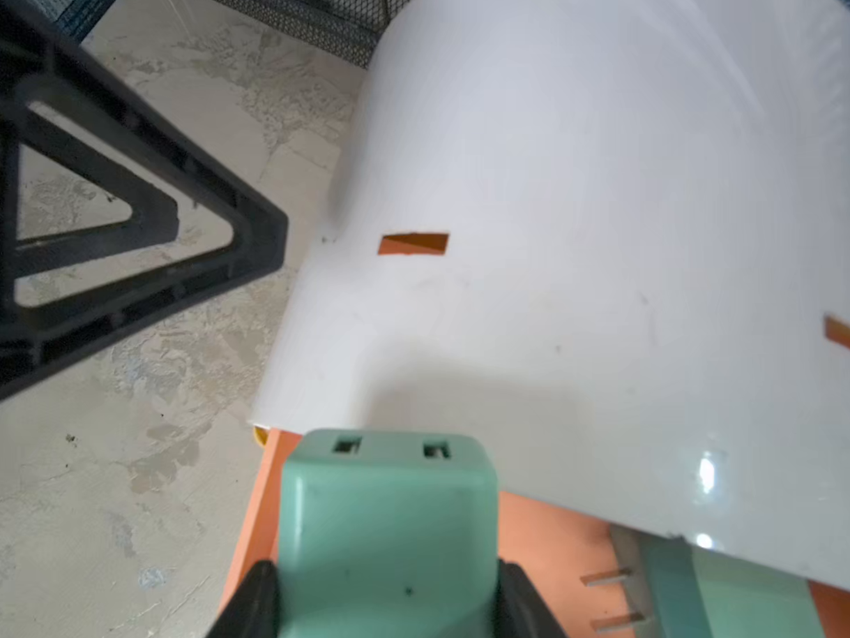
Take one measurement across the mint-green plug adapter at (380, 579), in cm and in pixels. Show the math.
Physical size ~ 3.9 cm
Edges: (278, 576), (496, 584)
Apparent size = sqrt((496 - 278)**2 + (584 - 576)**2) = 218 px
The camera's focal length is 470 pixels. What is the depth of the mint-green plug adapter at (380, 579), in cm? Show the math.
Depth = focal length * physical size / apparent size = 470 * 3.9 / 218 = 8.4 cm
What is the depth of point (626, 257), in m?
0.12
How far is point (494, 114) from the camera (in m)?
0.14
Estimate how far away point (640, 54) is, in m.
0.14
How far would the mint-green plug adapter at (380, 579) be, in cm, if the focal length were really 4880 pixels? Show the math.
Depth = focal length * physical size / apparent size = 4880 * 3.9 / 218 = 87.3 cm
